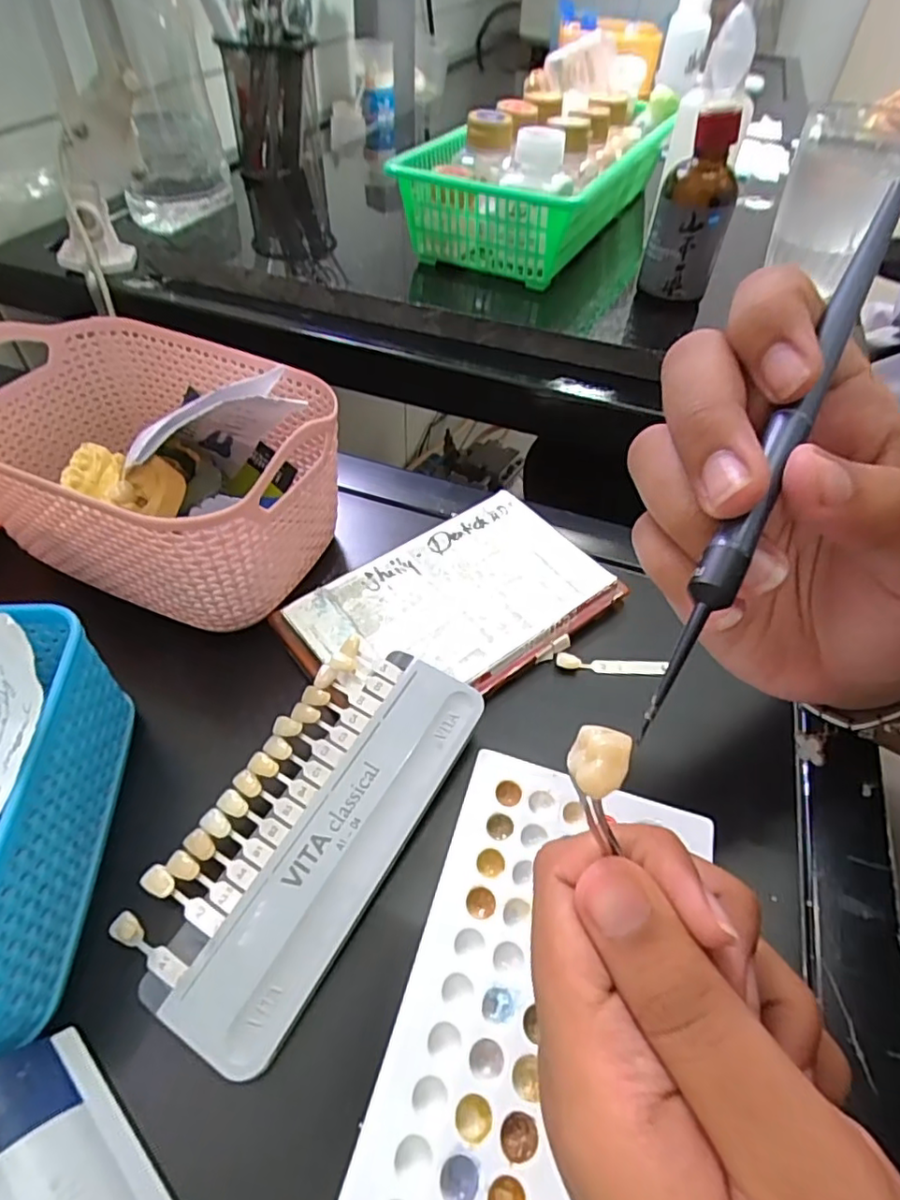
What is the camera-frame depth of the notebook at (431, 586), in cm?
29.4
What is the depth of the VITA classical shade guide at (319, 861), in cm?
21.9
